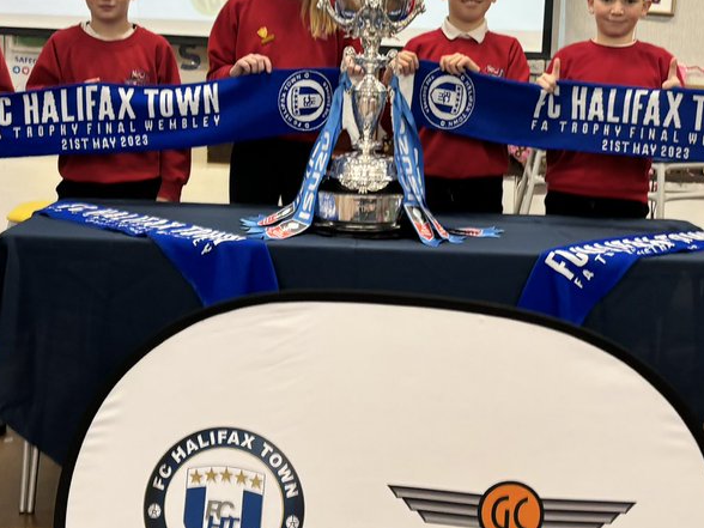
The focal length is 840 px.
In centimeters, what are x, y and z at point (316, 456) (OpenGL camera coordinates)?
(-5, -29, -133)

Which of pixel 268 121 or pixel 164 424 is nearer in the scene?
pixel 164 424

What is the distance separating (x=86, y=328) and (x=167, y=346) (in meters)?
0.36

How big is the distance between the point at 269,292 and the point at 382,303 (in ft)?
0.58

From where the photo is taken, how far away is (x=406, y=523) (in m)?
1.34

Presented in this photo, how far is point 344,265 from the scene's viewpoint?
153 cm

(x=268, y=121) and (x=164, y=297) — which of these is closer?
(x=164, y=297)

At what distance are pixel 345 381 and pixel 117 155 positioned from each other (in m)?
1.14

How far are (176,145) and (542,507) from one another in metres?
1.26

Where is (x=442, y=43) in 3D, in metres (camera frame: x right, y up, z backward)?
(0.24, 0.57, -2.12)

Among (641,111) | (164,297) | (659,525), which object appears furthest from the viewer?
(641,111)

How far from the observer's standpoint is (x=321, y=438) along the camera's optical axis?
1332 millimetres

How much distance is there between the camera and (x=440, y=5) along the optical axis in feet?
11.6

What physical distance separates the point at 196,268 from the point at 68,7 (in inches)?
98.5

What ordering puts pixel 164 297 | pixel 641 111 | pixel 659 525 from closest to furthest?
pixel 659 525, pixel 164 297, pixel 641 111

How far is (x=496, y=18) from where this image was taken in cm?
353

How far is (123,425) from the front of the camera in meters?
1.36

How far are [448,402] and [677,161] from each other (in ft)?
3.40

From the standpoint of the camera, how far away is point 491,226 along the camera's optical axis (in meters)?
1.76

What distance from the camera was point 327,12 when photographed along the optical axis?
1943 mm

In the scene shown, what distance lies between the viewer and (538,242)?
160 cm

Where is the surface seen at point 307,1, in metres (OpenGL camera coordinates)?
(-0.12, 0.69, -2.14)
